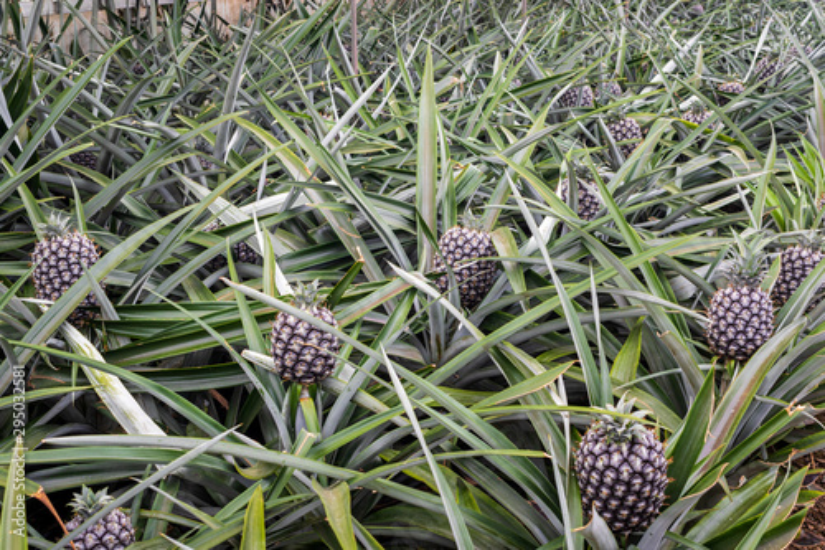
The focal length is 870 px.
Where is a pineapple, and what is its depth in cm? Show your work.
Position in the image: (621, 471)
Edge pixels: (619, 400), (627, 534)
Size in the image = √((627 - 619)² + (534 - 400)²) = 134 px
Physical size ≈ 19.4 cm
Distance from the camera = focal length × physical size / size in the image = 870 × 19.4 / 134 = 126.0 cm
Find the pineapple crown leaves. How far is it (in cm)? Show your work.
Position in the image: (622, 421)
Edge pixels: (601, 426), (649, 413)
Size in the image = √((649 - 601)² + (426 - 413)²) = 50 px
Physical size ≈ 7.2 cm
Distance from the camera = focal length × physical size / size in the image = 870 × 7.2 / 50 = 125.3 cm
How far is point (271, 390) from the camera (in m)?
1.50
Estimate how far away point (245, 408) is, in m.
1.61
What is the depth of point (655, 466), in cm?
125.3
